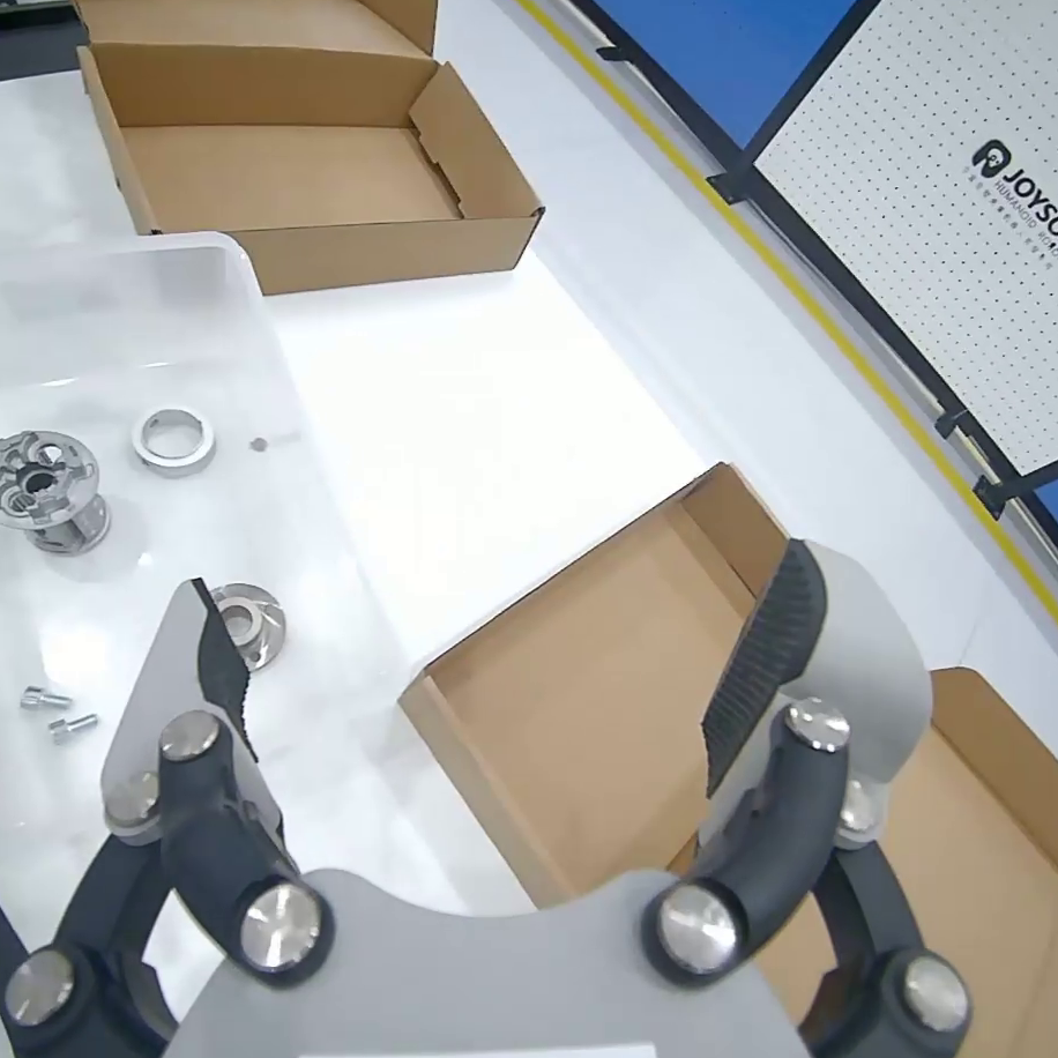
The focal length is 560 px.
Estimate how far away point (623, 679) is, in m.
0.401
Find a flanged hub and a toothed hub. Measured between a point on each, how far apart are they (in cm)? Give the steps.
Flanged hub: at (252, 617), depth ≈ 33.0 cm
Toothed hub: at (39, 485), depth ≈ 28.0 cm
Difference in the image plane ≈ 11.7 cm
Depth difference = 33.0 - 28.0 = 5.0 cm
Straight-line distance = sqrt(difference in the image plane^2 + depth difference^2) = sqrt(11.7^2 + 5.0^2) = 12.7 cm
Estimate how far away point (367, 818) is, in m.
0.313
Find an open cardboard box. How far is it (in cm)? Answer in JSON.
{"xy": [299, 168], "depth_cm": 49.1}
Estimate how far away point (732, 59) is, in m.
1.444
